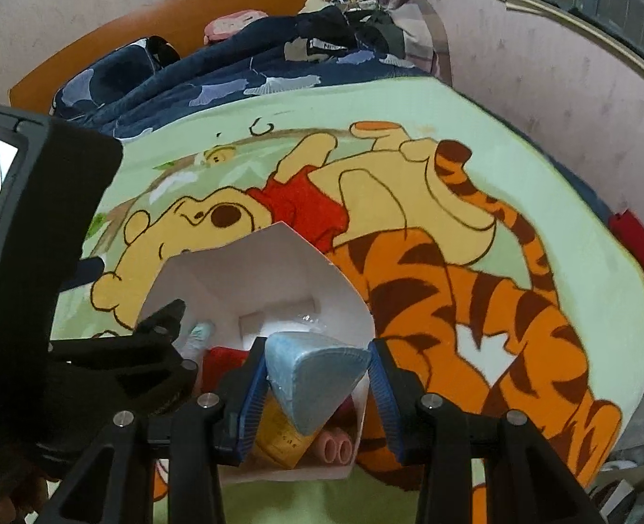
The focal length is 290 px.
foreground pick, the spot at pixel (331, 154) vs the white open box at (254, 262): The white open box at (254, 262).
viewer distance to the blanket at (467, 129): 0.644 m.
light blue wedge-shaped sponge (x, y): (320, 362)
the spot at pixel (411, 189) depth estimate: 0.514 m.
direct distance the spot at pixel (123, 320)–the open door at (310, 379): Not in this picture.
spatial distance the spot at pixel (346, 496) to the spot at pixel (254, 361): 0.276 m.
